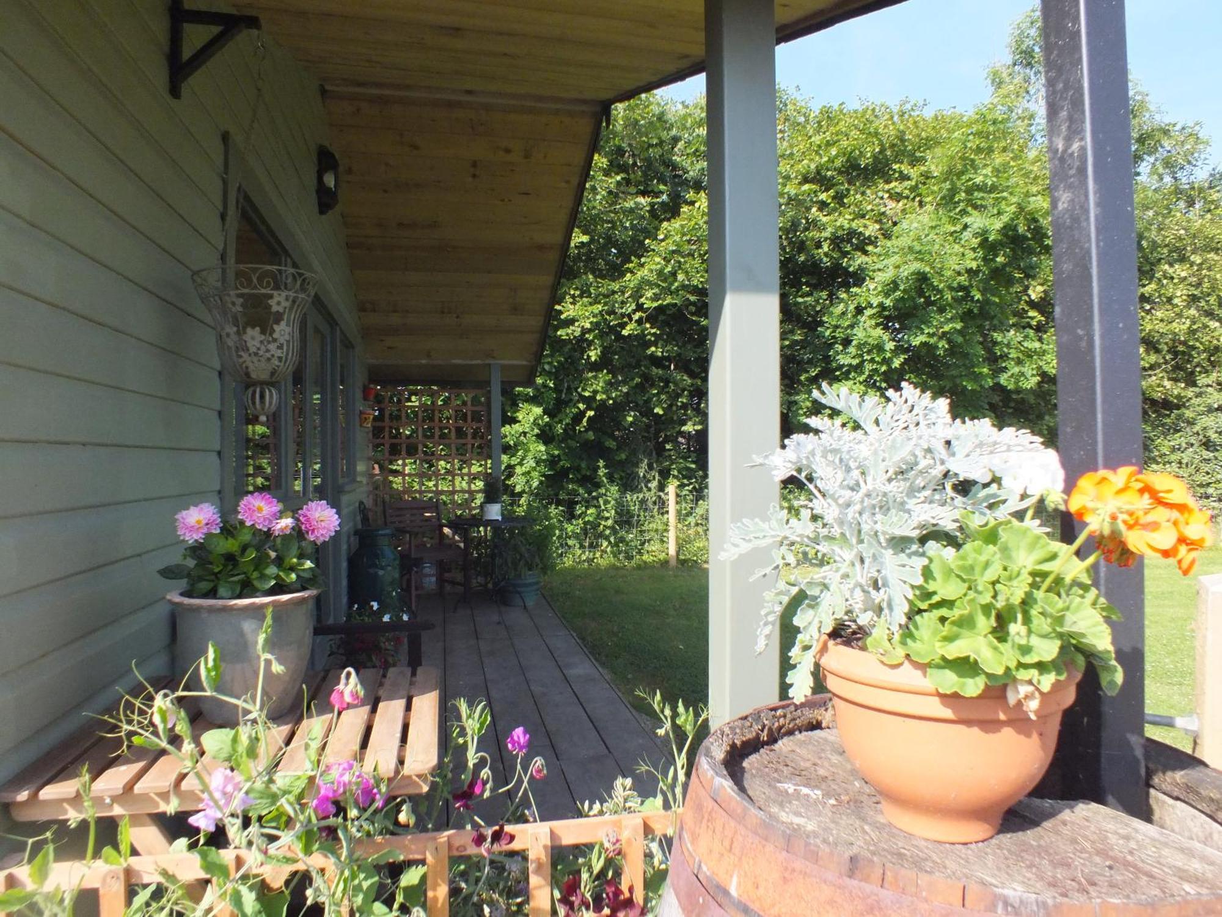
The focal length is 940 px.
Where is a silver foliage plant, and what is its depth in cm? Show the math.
Location: (880, 510)
Opposite edges: (757, 642), (992, 424)
Span in the image = √((992 - 757)² + (642 - 424)²) = 321 px
Physical span ≈ 37.9 cm
Distance from the camera = focal length · physical span / span in the image = 940 · 37.9 / 321 = 111.0 cm
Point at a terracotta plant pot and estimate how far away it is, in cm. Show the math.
Location: (940, 744)
Opposite edges: (825, 683), (1035, 784)
Span in the image = √((1035 - 825)² + (784 - 683)²) = 233 px
Physical span ≈ 24.4 cm
Distance from the camera = focal length · physical span / span in the image = 940 · 24.4 / 233 = 98.4 cm
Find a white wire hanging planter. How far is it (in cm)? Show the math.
Location: (256, 305)
Opposite edges: (260, 34), (260, 416)
Span in the image = 416 - 34 = 382 px
Physical span ≈ 74.2 cm
Distance from the camera = focal length · physical span / span in the image = 940 · 74.2 / 382 = 182.6 cm
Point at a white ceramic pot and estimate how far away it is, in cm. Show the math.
Location: (244, 647)
Opposite edges: (175, 640), (309, 653)
Span in the image = √((309 - 175)² + (653 - 640)²) = 135 px
Physical span ≈ 20.1 cm
Distance from the camera = focal length · physical span / span in the image = 940 · 20.1 / 135 = 140.0 cm
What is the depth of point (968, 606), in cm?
97.7
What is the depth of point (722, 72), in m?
1.605
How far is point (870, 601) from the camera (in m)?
1.066
